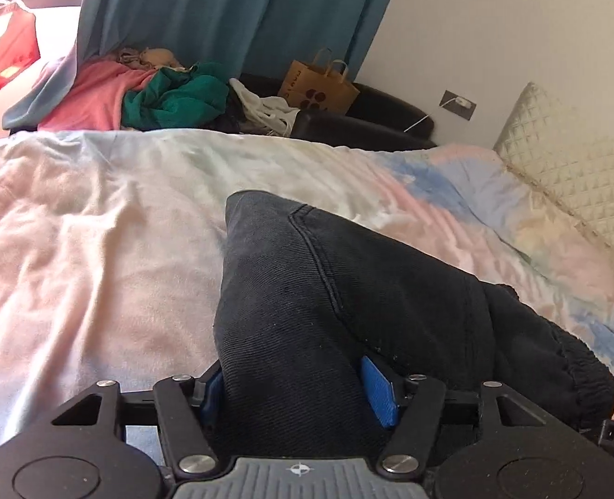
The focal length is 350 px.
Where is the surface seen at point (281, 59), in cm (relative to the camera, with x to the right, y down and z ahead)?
(-12.0, -93.1, 151.5)

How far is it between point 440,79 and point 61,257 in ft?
5.450

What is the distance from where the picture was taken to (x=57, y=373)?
0.501 ft

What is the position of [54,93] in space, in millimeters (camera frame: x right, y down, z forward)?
(-768, -508, 785)

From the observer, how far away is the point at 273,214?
20.7 centimetres

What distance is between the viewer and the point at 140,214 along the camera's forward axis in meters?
0.308

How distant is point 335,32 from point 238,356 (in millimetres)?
1889

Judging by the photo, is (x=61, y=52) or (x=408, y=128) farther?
(x=408, y=128)

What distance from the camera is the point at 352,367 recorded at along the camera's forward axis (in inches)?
5.28

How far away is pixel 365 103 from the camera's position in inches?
61.33

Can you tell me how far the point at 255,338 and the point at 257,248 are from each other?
60 millimetres

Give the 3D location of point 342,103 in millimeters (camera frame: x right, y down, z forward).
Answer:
(164, -680, 1510)

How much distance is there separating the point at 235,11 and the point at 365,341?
1571mm

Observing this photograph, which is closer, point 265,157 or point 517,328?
point 517,328

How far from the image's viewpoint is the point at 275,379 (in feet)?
0.405

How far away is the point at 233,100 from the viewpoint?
1.079 m

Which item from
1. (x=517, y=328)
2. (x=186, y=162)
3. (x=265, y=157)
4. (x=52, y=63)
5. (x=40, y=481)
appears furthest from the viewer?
(x=52, y=63)

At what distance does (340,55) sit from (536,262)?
5.049 feet

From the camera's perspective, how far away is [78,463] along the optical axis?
48mm

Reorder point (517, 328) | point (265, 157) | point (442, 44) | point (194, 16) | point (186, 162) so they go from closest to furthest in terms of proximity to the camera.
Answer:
point (517, 328) < point (186, 162) < point (265, 157) < point (194, 16) < point (442, 44)

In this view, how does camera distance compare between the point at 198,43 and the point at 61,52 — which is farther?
the point at 198,43

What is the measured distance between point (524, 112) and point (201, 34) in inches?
52.04

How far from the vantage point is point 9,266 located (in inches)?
7.78
